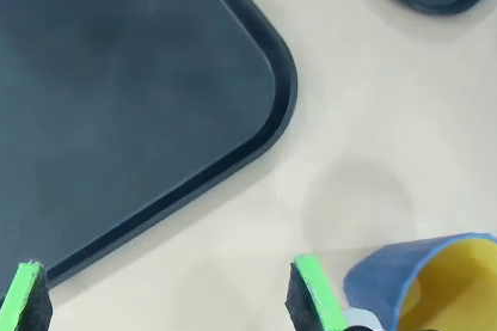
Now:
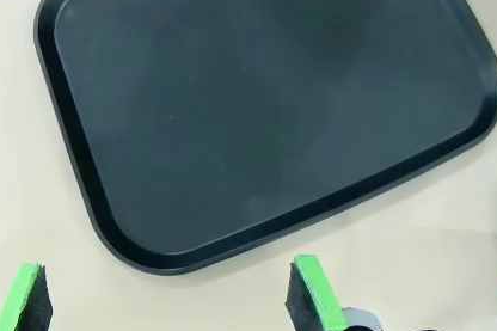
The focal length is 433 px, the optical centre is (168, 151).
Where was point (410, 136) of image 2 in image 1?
[179, 159]
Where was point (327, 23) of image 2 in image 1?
[79, 56]
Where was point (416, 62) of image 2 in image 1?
[181, 74]
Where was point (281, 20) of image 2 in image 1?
[33, 66]
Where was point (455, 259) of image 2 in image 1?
[264, 286]
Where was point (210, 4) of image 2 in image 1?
out of view
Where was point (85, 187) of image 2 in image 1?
out of view
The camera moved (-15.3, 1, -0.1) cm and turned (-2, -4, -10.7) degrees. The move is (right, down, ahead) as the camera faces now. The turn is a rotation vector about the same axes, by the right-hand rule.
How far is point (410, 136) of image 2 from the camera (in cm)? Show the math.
Match in image 1: (179, 159)
Lens distortion: too large to triangulate
Depth by eye: about 28.9 cm
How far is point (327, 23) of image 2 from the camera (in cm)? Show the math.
Match in image 1: (79, 56)
Lens distortion: too large to triangulate
Depth by eye: about 31.2 cm
